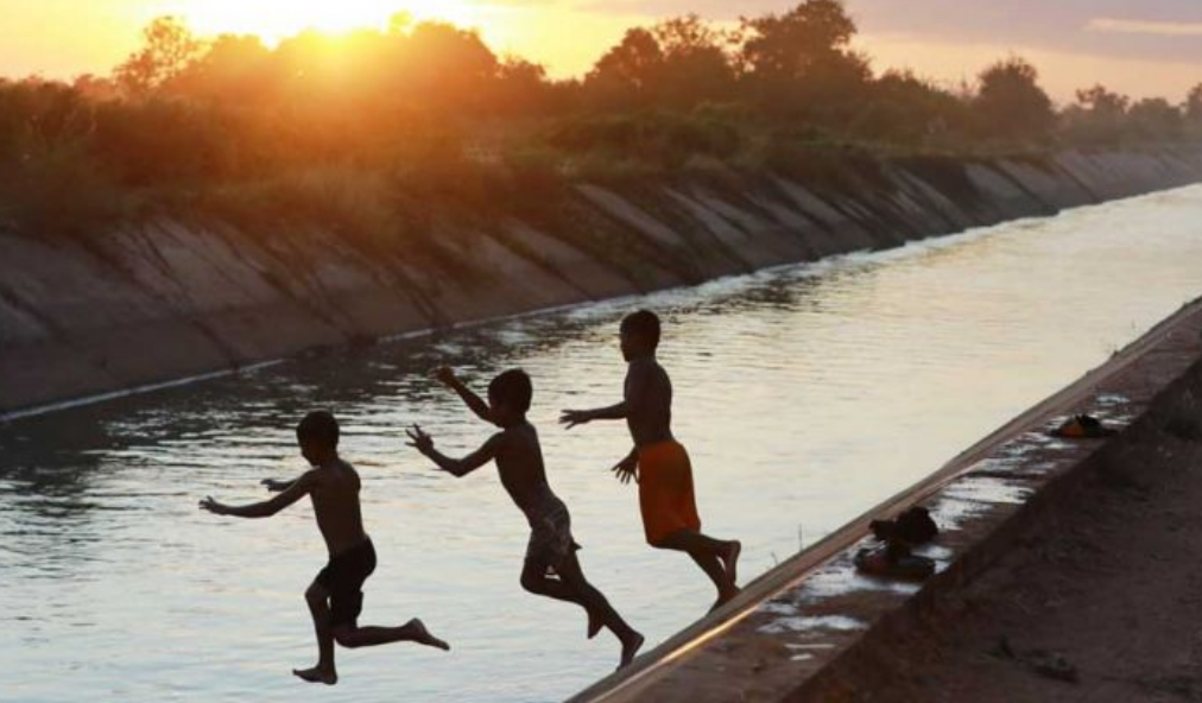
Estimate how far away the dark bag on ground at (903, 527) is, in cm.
845.3
